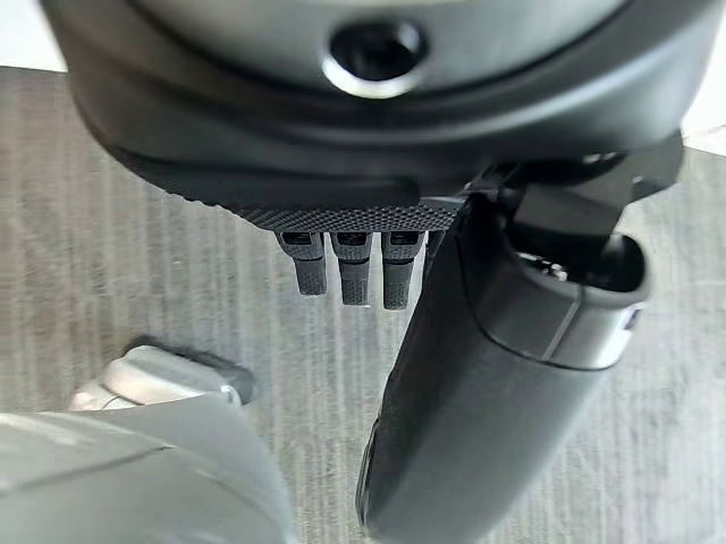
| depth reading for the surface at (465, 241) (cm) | 6.6 |
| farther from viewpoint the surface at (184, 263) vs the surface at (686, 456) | surface at (686, 456) |
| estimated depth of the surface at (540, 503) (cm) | 71.8 |
